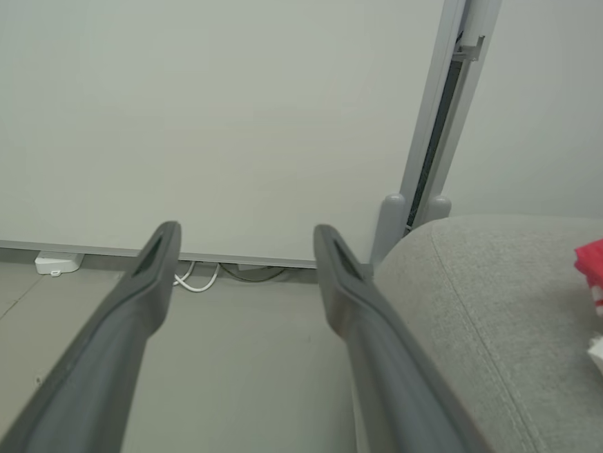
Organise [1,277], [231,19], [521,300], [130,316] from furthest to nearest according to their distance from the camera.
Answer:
[1,277] → [231,19] → [521,300] → [130,316]

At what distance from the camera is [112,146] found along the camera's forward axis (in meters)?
0.568

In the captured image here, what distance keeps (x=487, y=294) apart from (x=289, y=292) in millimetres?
514

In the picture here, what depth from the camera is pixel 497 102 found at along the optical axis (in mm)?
567

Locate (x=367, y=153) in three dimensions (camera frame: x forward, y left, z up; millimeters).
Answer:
(602, -111, 126)

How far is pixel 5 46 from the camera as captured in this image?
1.537 feet

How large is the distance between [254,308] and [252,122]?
0.371m

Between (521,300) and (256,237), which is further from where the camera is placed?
(256,237)

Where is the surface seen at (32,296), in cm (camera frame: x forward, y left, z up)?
(64.1, 57.2, -15.1)

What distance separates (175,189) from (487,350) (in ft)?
1.797

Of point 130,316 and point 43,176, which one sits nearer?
point 130,316

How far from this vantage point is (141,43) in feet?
1.593

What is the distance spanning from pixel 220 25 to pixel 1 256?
2.526ft

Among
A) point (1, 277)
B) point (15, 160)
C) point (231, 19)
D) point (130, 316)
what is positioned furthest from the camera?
point (1, 277)

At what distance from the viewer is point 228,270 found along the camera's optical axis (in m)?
0.775

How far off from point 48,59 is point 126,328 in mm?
636

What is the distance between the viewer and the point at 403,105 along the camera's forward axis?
22.13 inches

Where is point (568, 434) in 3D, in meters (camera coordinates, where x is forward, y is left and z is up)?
(0.181, -0.131, -0.102)

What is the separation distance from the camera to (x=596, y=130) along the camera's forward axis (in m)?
0.596

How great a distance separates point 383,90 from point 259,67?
0.652 feet

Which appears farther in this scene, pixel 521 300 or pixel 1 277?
pixel 1 277

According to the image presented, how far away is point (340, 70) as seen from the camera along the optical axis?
528 mm

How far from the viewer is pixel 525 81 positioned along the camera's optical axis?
550mm
